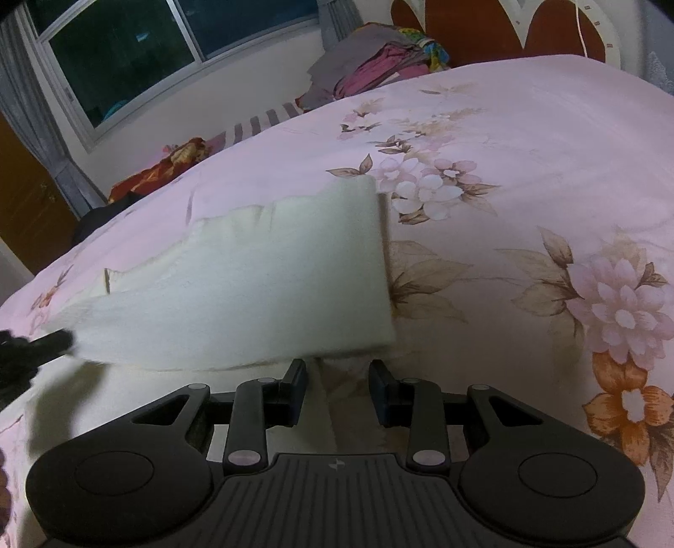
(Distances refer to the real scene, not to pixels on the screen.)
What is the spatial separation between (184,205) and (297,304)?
258 mm

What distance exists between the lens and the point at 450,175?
0.795 feet

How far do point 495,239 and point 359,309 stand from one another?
0.103 m

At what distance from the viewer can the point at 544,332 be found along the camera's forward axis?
0.139 metres

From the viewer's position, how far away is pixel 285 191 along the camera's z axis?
0.295 metres

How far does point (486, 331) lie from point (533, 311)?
0.031 metres

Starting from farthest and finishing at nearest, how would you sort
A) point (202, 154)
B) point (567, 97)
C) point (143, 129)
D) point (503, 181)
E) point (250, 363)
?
point (143, 129) → point (202, 154) → point (567, 97) → point (503, 181) → point (250, 363)

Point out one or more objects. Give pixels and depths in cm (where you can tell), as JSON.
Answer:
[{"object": "red patterned cloth", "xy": [169, 165]}, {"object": "small cream-white garment", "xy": [261, 278], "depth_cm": 22.3}, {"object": "pink floral bedsheet", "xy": [527, 139], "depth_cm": 24.9}]

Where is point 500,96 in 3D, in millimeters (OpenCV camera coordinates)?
(226, -271, 328)

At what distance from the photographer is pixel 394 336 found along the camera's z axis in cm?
16.9

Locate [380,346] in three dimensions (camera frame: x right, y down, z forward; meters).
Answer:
(0.023, 0.030, 0.167)

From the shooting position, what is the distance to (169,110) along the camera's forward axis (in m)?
1.398

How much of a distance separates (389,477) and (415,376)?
103 millimetres

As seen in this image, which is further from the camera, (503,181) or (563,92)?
(563,92)

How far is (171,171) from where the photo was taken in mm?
1041

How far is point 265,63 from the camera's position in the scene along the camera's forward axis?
1.385 metres

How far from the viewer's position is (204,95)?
140.8 cm

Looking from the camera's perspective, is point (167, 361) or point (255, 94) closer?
point (167, 361)
